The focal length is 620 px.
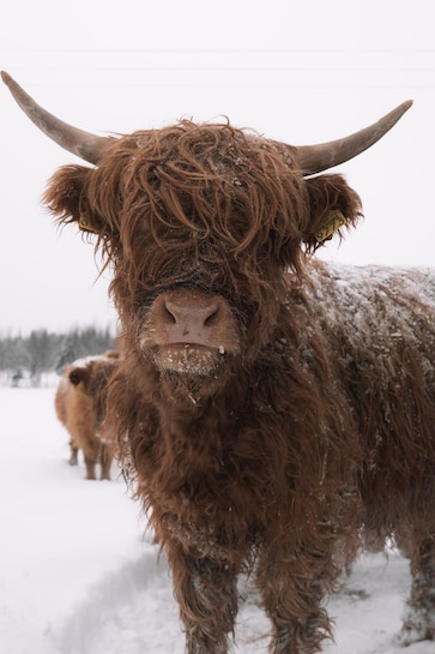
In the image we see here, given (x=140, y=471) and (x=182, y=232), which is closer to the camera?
(x=182, y=232)

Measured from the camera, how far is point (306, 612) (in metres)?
2.77

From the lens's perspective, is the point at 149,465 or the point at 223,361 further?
the point at 149,465

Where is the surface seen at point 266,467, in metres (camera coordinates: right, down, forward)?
(0.19, 0.54, 2.41)

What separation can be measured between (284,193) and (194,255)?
1.57ft

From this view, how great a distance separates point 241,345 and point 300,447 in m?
0.56

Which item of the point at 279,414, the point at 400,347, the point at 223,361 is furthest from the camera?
the point at 400,347

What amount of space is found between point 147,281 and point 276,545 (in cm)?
125

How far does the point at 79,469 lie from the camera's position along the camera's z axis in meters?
10.7

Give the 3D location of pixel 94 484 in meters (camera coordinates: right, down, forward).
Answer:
(-1.72, 2.18, 8.69)

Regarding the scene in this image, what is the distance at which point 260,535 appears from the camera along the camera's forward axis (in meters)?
2.62

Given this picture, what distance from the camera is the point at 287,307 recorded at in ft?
8.56

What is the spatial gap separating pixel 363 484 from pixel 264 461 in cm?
80

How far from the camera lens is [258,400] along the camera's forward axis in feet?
7.99

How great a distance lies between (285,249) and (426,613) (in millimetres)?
2653

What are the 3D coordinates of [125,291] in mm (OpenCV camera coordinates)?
(-349, -136, 2354)

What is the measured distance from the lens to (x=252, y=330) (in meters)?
2.24

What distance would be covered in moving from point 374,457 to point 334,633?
1541mm

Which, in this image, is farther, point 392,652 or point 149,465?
point 392,652

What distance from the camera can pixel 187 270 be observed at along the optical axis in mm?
2040

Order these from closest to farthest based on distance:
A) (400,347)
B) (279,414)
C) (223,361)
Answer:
(223,361) < (279,414) < (400,347)

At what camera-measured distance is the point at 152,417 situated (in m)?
2.60

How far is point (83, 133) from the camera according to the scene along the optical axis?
101 inches
